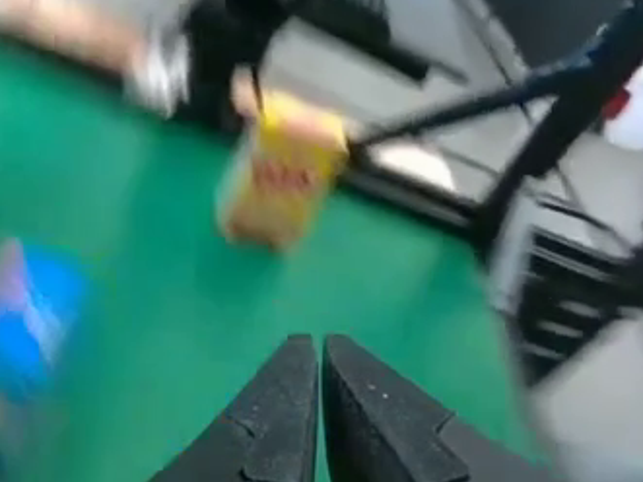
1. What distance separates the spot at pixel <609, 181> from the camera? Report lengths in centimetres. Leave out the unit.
372.4
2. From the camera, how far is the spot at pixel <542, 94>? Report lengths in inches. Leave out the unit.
26.4
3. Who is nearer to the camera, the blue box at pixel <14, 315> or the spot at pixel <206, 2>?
blue box at pixel <14, 315>
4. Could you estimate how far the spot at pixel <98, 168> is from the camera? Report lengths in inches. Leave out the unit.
22.2
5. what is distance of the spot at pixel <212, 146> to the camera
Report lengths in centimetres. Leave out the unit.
67.8
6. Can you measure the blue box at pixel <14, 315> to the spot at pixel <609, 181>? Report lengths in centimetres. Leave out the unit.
389.5
